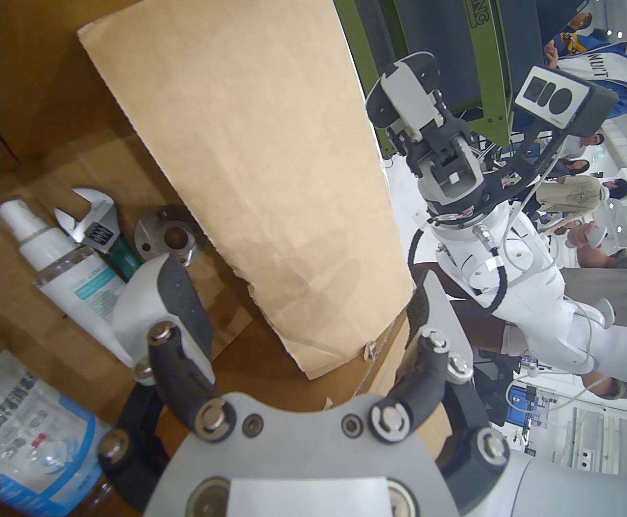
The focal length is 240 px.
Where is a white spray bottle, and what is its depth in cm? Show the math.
Pixel: (64, 273)
Edge pixels: (52, 300), (96, 252)
Apparent size = √((96 − 52)² + (300 − 252)²) = 65 px
True size ≈ 4.1 cm
Depth = focal length × true size / apparent size = 240 × 4.1 / 65 = 15.1 cm
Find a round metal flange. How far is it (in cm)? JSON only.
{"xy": [163, 238], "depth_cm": 19.2}
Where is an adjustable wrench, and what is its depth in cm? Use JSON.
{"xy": [94, 222], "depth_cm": 15.7}
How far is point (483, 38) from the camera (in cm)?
52.0
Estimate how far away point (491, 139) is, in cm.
65.8
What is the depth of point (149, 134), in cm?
9.2
